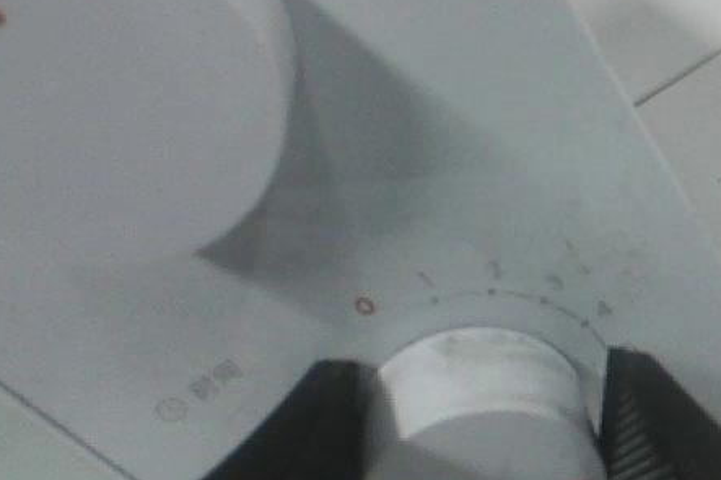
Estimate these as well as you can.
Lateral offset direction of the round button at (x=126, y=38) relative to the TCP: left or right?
left
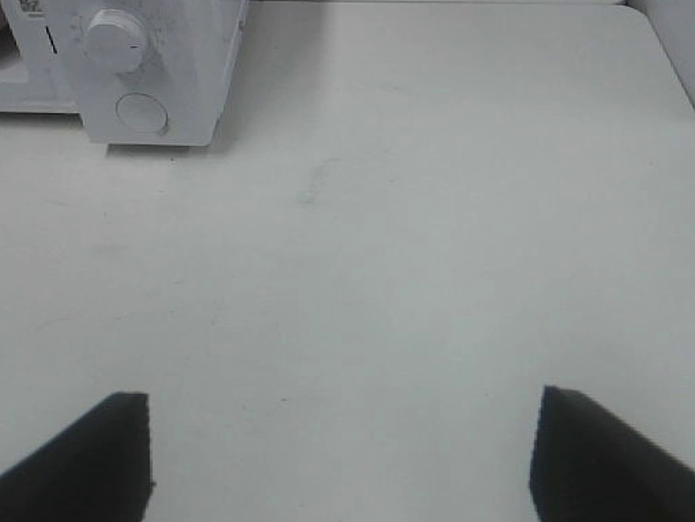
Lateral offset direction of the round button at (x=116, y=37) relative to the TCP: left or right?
left
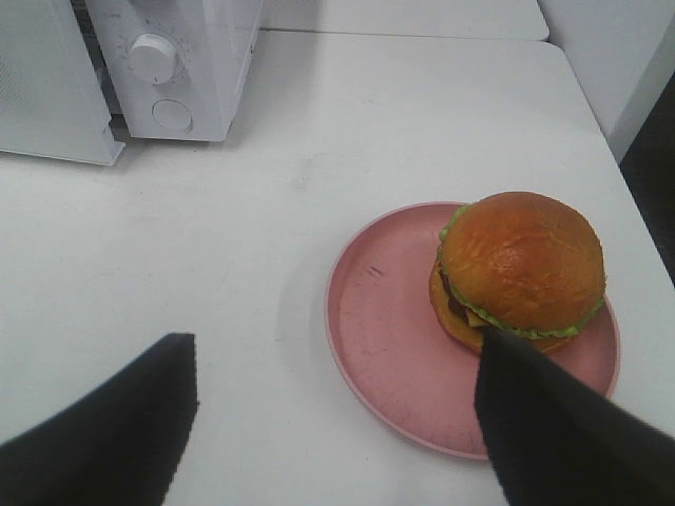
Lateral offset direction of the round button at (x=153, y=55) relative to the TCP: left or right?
left
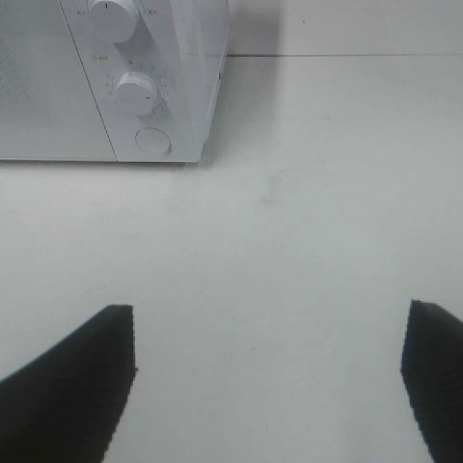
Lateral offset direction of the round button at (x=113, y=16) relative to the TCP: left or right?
left
